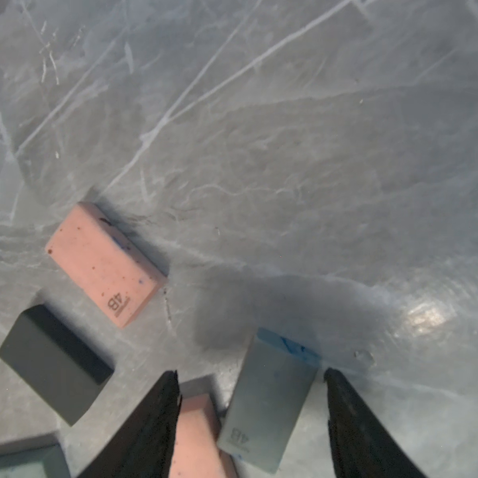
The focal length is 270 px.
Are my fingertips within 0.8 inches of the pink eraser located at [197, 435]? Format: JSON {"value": false}
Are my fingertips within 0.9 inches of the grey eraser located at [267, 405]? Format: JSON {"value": true}
